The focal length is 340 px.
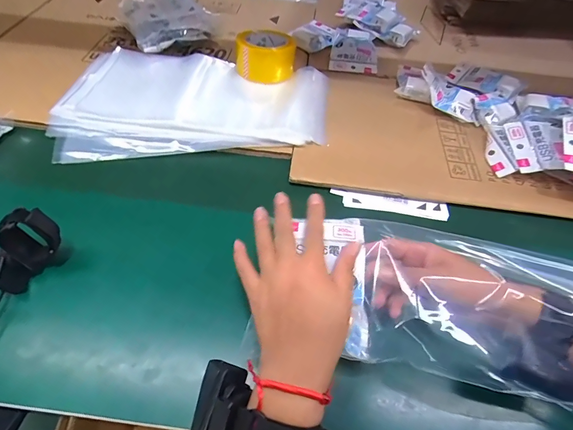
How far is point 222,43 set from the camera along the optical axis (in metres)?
0.74

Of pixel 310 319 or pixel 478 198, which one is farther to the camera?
pixel 478 198

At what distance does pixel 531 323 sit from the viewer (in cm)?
31.3

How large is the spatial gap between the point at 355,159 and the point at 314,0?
2.062 feet

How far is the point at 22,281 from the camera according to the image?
384mm

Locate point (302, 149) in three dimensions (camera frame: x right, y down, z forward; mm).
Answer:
(24, -102, 532)

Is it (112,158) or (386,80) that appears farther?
(386,80)

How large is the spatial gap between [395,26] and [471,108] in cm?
29.6

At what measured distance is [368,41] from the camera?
2.407 feet

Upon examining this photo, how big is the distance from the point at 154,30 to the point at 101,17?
21.7 cm

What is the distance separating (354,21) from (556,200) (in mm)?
570

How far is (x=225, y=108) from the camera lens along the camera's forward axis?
0.55 metres

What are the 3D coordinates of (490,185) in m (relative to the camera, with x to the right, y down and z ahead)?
(0.301, -0.043, 0.501)

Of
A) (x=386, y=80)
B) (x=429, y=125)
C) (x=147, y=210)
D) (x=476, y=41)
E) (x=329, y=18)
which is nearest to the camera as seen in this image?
(x=147, y=210)

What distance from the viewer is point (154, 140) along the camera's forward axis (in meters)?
0.53

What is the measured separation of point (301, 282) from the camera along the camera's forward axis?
0.28 m

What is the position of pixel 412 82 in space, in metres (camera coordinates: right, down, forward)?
(0.232, -0.242, 0.620)

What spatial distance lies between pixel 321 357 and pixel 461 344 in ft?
0.53

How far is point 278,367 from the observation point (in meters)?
0.26

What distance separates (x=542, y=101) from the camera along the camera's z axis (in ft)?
1.93

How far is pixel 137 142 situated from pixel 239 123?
0.16 meters

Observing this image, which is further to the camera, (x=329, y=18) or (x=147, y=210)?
(x=329, y=18)

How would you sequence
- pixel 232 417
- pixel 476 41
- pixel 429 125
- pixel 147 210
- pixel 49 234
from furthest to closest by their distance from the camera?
pixel 476 41 > pixel 429 125 > pixel 147 210 > pixel 49 234 > pixel 232 417
